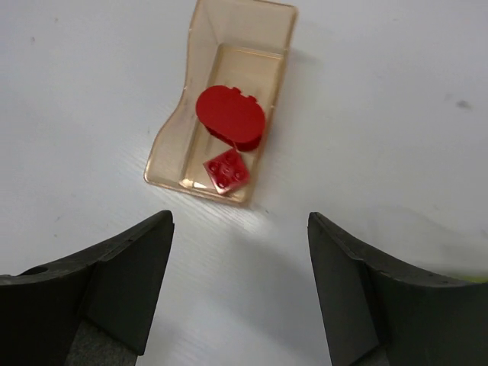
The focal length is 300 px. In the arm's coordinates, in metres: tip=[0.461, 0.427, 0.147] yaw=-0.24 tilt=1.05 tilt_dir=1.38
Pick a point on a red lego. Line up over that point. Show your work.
Red lego: pixel (227, 171)
Where the gripper would land: (258, 226)
Gap right in the picture ≈ -0.025 m
Gap up in the picture ≈ 0.047 m
Picture right, in the arm's axes = (cos(yaw), sin(yaw)) = (cos(-0.24), sin(-0.24)) = (0.971, -0.238)
Picture up, in the arm's axes = (-sin(yaw), cos(yaw)) = (0.238, 0.971)
Move = gap right · picture right + gap up · picture up = -0.025 · (0.971, -0.238) + 0.047 · (0.238, 0.971) = (-0.013, 0.052) m
Goal = tip + move = (0.461, 0.427) + (-0.013, 0.052) = (0.448, 0.479) m
Length of the move = √((-0.013)² + 0.052²) = 0.054 m
Lined up already (within 0.02 m)? 0.054 ≥ 0.02, so no
